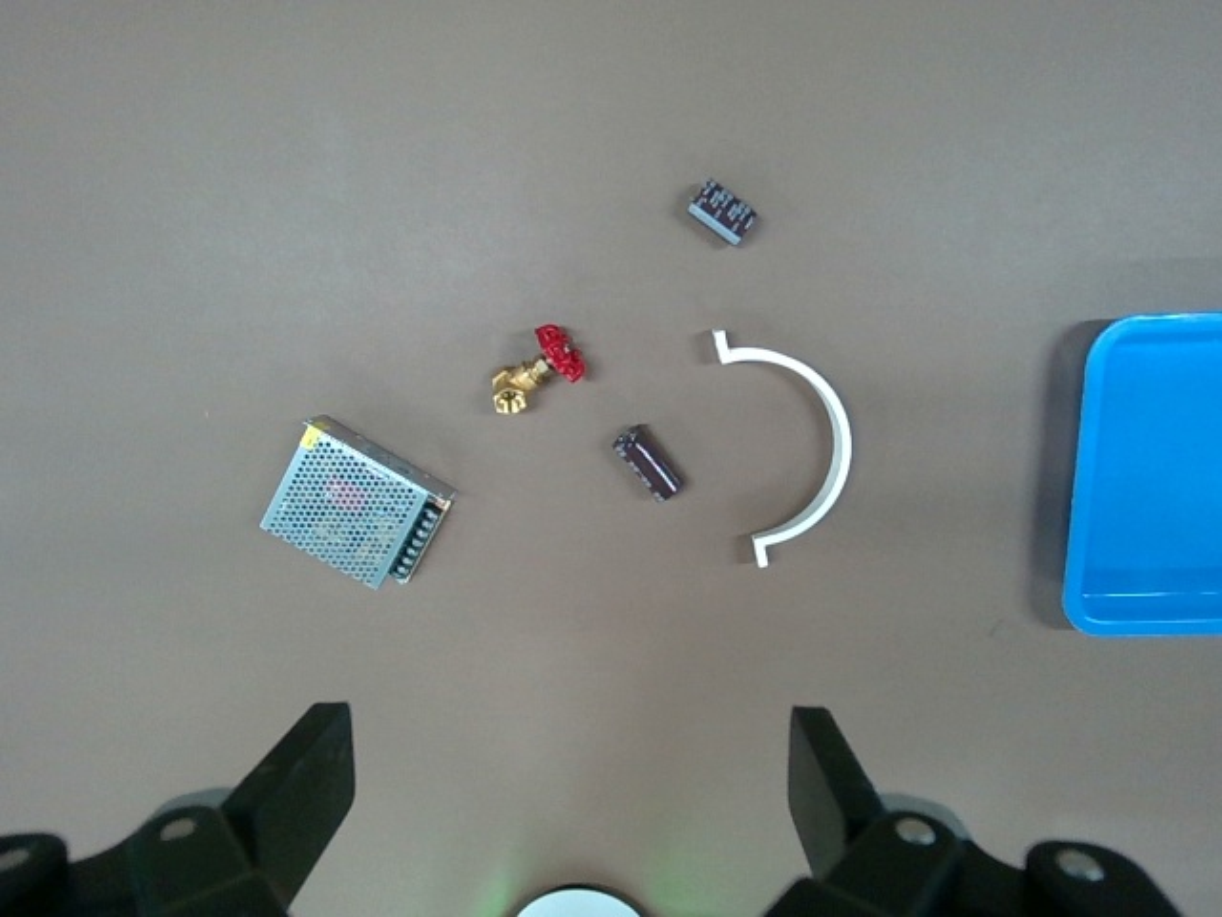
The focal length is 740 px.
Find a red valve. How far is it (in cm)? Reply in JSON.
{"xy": [562, 354], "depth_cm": 56.2}
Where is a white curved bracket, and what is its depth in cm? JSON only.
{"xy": [732, 354], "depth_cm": 58.3}
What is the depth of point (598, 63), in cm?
55.8
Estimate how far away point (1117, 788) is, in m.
0.677
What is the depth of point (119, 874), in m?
0.100
